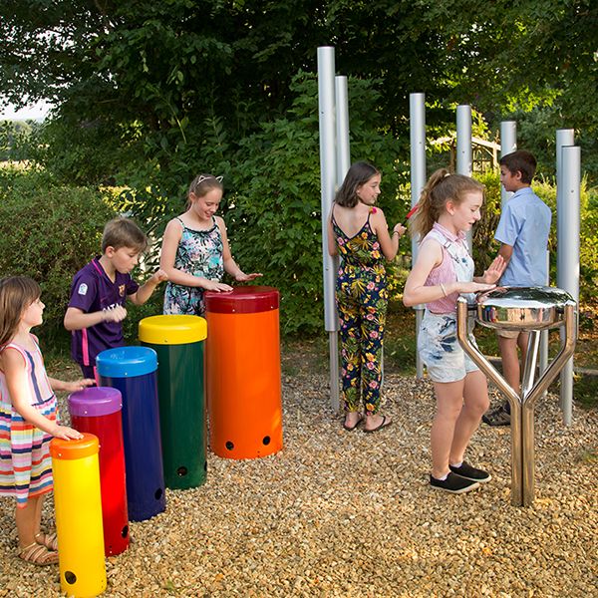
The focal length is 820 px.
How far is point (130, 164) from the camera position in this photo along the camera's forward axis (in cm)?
918

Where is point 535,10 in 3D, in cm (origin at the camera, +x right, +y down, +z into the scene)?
(167, -204, 579)

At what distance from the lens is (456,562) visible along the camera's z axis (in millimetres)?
3594

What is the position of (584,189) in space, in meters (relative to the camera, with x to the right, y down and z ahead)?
(3.35, -1.28, 9.62)

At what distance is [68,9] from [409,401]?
5717 millimetres

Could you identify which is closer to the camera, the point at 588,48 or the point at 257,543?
the point at 257,543

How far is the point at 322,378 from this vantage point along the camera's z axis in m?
6.53

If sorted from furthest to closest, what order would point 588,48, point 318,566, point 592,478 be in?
point 588,48 > point 592,478 > point 318,566

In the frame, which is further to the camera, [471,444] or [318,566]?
[471,444]

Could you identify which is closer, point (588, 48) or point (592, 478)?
point (592, 478)

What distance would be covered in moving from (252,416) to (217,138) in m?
4.24

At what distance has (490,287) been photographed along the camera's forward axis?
3.81 meters

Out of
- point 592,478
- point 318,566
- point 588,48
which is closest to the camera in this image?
point 318,566

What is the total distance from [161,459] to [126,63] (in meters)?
5.22

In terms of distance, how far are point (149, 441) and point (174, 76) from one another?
4928 mm

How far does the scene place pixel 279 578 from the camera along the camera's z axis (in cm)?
352

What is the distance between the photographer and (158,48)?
802 centimetres

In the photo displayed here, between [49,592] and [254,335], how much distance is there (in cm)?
180

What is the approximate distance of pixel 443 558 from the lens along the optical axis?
3639 millimetres

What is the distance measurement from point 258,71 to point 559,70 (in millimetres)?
3321

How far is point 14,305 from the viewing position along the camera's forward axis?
11.4 ft

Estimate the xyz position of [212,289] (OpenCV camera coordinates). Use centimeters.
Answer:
(-51, -6, 485)

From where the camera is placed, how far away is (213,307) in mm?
4715
